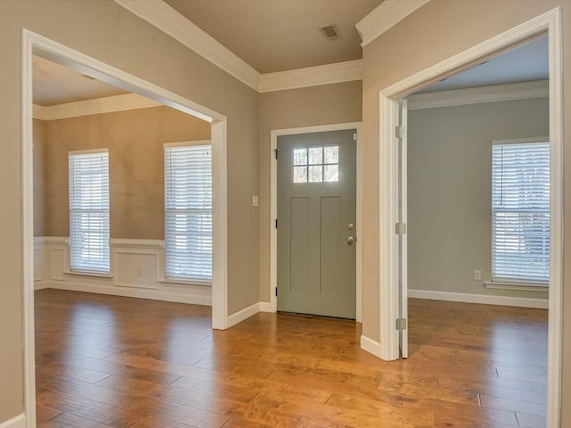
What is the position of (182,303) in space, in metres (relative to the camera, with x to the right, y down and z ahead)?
(-1.39, 1.20, 4.91)

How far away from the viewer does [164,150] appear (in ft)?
16.5

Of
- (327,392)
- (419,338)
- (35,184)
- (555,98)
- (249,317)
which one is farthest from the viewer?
(35,184)

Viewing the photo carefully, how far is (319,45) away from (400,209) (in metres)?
1.84

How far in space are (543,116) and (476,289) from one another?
2320 mm

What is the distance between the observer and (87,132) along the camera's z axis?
5.59 m

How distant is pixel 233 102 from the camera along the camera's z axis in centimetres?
399

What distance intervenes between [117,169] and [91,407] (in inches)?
149

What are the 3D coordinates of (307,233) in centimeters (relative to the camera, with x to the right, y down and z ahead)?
(26, 22, 428)

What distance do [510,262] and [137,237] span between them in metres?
5.01

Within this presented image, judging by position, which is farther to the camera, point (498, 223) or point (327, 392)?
point (498, 223)

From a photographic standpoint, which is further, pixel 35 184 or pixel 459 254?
pixel 35 184

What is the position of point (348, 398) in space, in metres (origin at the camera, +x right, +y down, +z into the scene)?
(0.41, 1.19, 2.36)

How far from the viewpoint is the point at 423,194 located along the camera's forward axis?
5.08 metres

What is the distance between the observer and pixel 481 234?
478 centimetres

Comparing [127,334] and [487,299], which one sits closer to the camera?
[127,334]

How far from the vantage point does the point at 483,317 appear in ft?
13.7

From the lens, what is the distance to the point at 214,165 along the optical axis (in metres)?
3.82

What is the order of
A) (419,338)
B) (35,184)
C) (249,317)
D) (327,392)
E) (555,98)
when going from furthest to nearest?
(35,184) → (249,317) → (419,338) → (327,392) → (555,98)

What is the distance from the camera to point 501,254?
4.72 m

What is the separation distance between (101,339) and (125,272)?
1867 millimetres

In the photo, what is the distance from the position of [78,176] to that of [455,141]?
557 cm

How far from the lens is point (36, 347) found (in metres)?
3.34
